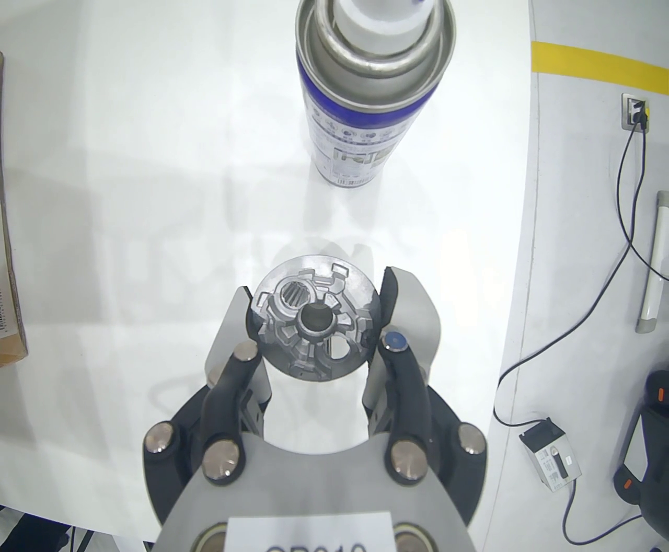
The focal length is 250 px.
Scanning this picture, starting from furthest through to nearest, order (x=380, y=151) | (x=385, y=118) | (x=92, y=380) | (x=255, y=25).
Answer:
1. (x=92, y=380)
2. (x=255, y=25)
3. (x=380, y=151)
4. (x=385, y=118)

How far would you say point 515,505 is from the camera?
2.951 ft

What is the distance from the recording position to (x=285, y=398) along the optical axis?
0.182m

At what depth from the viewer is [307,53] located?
0.065 metres

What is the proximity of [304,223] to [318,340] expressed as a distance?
0.086m

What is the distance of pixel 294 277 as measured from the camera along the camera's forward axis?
0.345 ft

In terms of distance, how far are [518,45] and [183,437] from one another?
0.850 feet

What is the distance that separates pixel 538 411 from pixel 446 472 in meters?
1.087

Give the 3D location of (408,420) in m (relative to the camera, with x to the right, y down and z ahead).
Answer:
(0.020, 0.038, 0.064)

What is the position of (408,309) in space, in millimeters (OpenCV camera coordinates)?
(29, 14, 95)

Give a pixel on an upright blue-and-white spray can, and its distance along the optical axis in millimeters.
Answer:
(366,104), 68 millimeters

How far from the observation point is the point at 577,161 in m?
0.686

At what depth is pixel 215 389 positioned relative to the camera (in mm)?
75

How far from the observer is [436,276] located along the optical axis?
0.167 metres

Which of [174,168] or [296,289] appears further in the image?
[174,168]

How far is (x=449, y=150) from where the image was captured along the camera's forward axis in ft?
0.506

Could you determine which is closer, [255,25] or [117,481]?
[255,25]

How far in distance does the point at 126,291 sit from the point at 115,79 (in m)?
0.141

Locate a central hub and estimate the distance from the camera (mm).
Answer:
(313, 326), 101 mm
